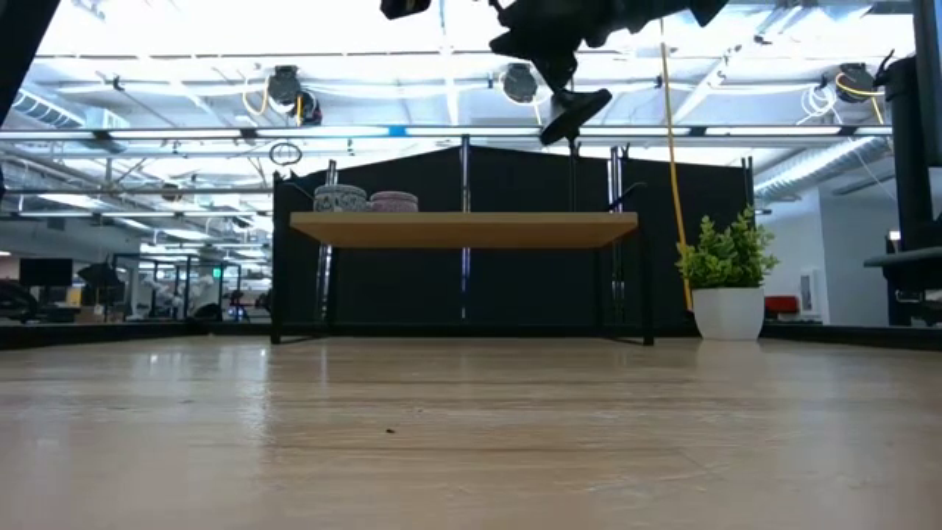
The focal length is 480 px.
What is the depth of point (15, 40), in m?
0.395
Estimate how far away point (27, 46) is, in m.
0.406
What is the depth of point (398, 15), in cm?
49.5
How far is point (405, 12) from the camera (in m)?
0.498
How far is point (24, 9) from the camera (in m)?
0.394
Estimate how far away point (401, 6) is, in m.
0.497
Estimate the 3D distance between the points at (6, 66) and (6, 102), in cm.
2.9
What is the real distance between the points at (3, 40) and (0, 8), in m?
0.024
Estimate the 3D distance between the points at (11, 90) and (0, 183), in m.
0.079
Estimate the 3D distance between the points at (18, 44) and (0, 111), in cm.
5.7
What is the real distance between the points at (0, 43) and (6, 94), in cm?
4.1
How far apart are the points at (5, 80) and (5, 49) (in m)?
0.025
